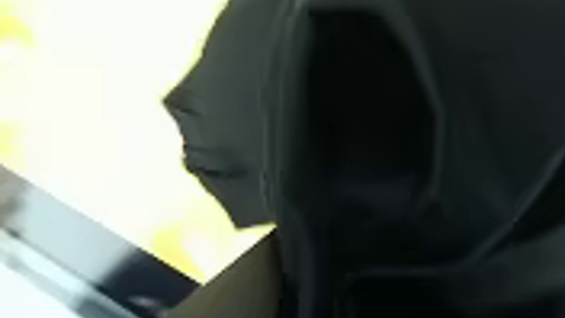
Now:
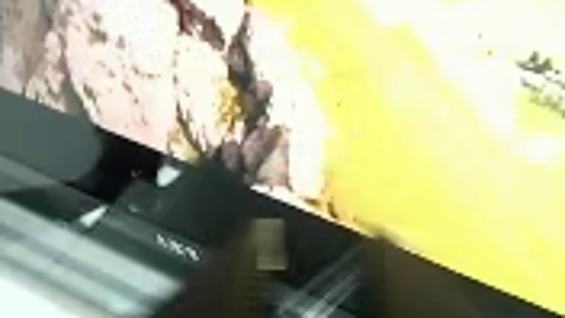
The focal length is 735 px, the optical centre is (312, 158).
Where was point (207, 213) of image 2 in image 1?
out of view
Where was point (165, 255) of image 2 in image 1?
out of view
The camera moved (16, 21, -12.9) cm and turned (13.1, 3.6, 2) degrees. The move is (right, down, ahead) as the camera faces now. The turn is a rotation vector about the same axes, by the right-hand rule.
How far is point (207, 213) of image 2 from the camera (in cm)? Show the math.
Same point in image 1: out of view, so can't triangulate
Depth by eye: about 43.3 cm
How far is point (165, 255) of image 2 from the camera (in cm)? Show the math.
Same point in image 1: out of view, so can't triangulate
Depth by eye: about 45.0 cm
